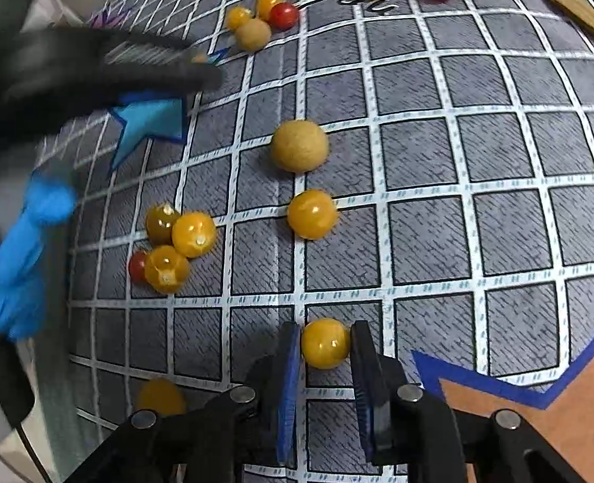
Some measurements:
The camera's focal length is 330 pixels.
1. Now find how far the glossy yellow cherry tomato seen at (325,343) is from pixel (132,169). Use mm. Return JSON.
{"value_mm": 188}
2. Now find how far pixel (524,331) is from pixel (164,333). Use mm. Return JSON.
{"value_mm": 181}
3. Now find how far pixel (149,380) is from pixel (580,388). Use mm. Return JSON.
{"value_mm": 221}
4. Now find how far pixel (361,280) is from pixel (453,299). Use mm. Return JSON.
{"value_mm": 41}
